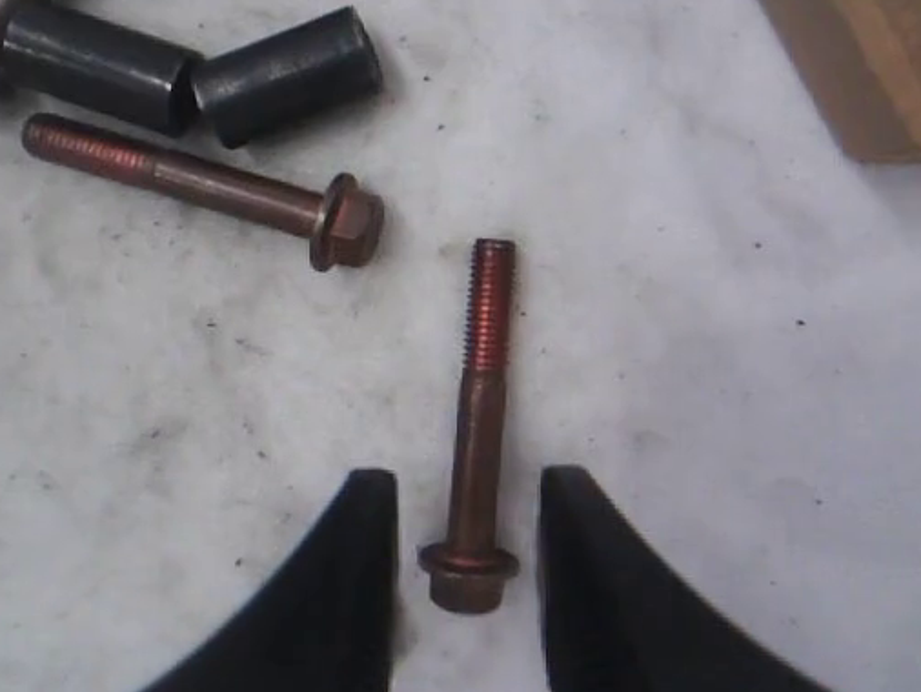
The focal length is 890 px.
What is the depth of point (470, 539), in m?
0.182
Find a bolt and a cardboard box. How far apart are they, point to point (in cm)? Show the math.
Bolt: at (341, 219), depth ≈ 17.3 cm
Cardboard box: at (910, 10), depth ≈ 18.0 cm
Difference across the image ≈ 12.0 cm
Depth difference = 18.0 − 17.3 = 0.7 cm
Distance = √(difference across the image² + depth difference²) = √(12.0² + 0.7²) = 12.0 cm
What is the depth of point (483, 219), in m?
0.188
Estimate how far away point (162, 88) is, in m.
0.171
